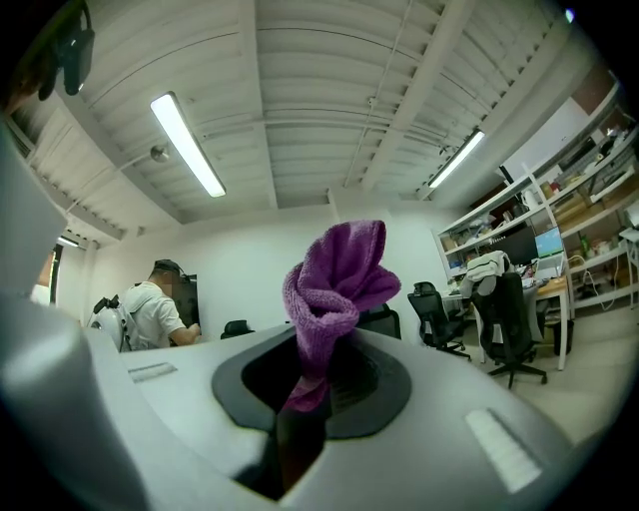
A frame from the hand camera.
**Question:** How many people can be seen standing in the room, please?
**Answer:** Just one.

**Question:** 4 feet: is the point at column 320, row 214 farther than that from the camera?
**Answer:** Yes

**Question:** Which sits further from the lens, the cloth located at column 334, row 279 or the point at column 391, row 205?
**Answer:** The point at column 391, row 205

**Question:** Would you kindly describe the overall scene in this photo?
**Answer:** This is a wide-angle view of a workspace with white walls, a ribbed ceiling and long light fixtures. A gripper in the foreground holds some fuzzy fabric, while someone in a cap stands to the left. On the right are black office chairs, a desk with a laptop, and shelves full of assorted items.

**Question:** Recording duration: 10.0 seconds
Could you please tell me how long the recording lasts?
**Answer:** The recording lasts 10.0 seconds.

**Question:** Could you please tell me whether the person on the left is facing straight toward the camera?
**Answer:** No, they aren't.

